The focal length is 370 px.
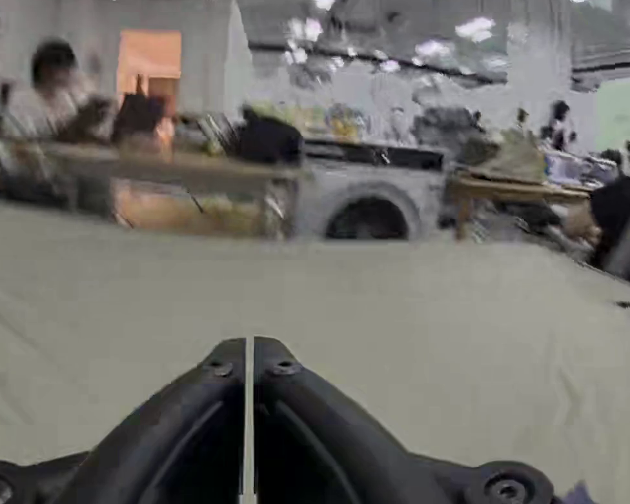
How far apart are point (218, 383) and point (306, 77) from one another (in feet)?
26.913

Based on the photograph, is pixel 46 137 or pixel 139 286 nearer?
pixel 139 286

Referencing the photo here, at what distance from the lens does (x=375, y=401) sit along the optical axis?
415 mm

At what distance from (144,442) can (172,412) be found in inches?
0.43

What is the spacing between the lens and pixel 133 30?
15.919 feet

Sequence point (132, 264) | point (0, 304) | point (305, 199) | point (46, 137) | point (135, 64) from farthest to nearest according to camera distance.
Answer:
point (135, 64) > point (305, 199) > point (46, 137) > point (132, 264) > point (0, 304)

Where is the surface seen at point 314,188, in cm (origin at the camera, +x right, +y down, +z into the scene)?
(-0.1, -23.3, 133.9)

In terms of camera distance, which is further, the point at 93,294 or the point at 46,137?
the point at 46,137

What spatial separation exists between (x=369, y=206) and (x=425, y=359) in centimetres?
98.0

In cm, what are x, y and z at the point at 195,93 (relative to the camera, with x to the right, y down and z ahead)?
(-195.8, -263.0, 550.2)

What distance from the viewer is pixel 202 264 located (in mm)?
741

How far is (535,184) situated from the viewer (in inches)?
58.28

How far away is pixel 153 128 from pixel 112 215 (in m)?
0.450

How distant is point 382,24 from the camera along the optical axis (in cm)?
737.3

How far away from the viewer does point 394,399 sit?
42.2 centimetres

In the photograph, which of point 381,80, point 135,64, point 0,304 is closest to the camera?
point 0,304

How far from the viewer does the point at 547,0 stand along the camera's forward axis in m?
4.840

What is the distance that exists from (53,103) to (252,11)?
6808 mm

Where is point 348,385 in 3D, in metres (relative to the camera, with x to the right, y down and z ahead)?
(0.045, 0.164, 0.439)

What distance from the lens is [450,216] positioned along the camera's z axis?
151.5 centimetres

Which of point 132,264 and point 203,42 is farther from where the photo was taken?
point 203,42

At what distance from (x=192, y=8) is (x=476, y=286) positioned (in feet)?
20.711

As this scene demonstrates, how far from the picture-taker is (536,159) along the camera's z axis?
1448mm
